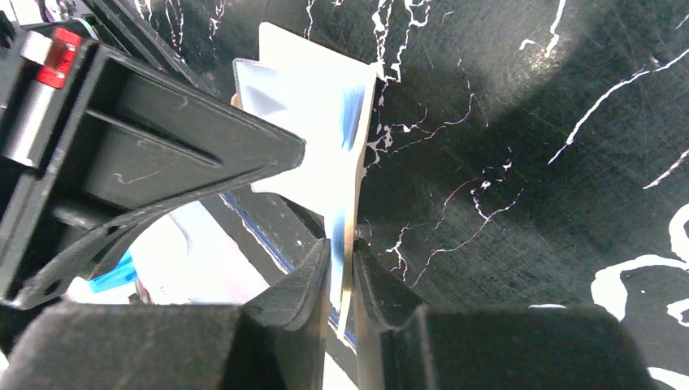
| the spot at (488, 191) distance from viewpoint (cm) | 15.5 |
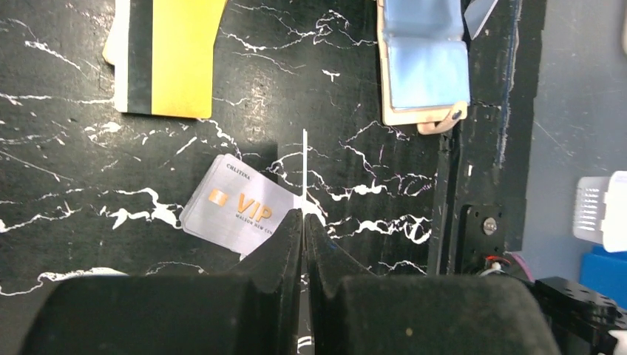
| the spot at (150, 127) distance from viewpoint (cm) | 20.7 |
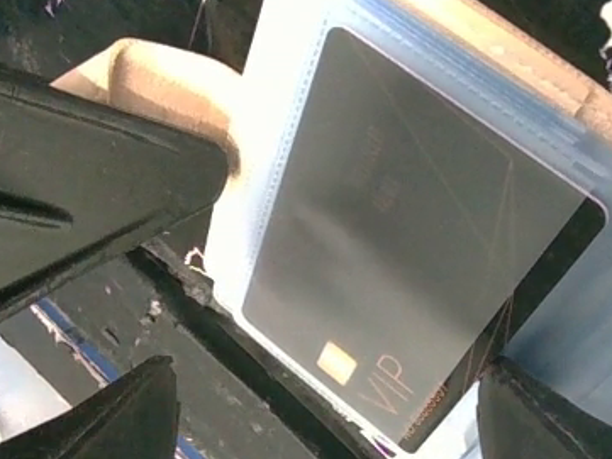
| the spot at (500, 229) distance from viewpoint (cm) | 12.3 |
